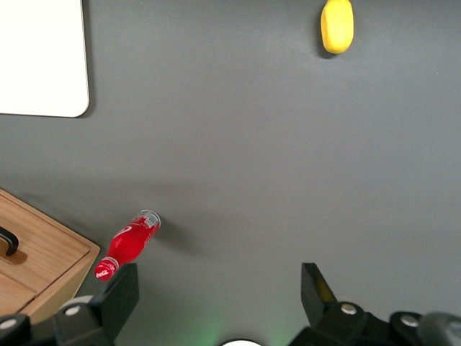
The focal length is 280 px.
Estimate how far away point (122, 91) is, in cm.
51.2
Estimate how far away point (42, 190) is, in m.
0.572
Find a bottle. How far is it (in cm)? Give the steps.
Location: (128, 243)
Edges: (115, 235), (137, 256)
Size in pixels = sqrt((137 - 115)**2 + (256 - 235)**2) = 30 px
Physical size ~ 5.1 cm
Distance from the camera = focal length * physical size / size in pixels = 280 * 5.1 / 30 = 47.6 cm
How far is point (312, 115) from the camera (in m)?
0.508
